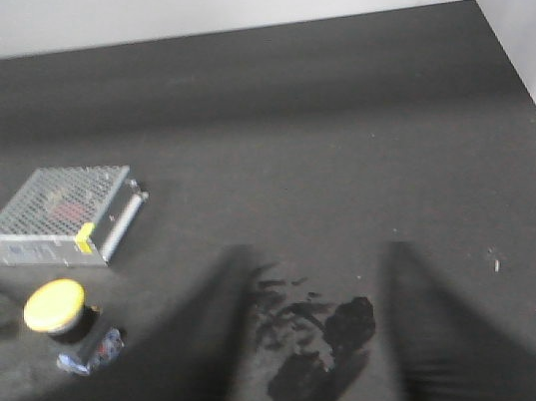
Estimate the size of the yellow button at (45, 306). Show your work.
True size: about 3.9 cm
Edges: (25, 306), (82, 306)
Size in the image = 82 - 25 = 57 px
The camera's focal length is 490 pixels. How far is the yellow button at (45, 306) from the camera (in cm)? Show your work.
Depth = focal length * true size / size in the image = 490 * 3.9 / 57 = 33.5 cm
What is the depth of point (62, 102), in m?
0.74
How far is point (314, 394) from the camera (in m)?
0.34
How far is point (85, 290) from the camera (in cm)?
44.5
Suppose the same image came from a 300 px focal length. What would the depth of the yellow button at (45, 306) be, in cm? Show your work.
Depth = focal length * true size / size in the image = 300 * 3.9 / 57 = 20.5 cm
